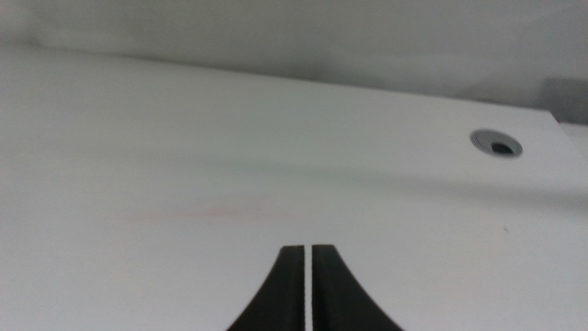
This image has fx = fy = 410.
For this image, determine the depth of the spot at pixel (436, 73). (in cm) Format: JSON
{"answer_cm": 57.1}
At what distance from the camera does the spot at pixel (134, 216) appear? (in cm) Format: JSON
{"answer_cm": 33.4}
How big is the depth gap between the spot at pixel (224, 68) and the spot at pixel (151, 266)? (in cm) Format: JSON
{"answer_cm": 27.1}
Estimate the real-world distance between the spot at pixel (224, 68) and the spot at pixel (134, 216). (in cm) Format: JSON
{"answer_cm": 29.4}
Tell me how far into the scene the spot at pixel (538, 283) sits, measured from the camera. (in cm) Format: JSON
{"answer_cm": 31.7}
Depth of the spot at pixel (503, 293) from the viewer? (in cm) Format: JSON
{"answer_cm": 30.6}
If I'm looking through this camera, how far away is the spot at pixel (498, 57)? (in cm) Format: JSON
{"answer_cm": 55.9}
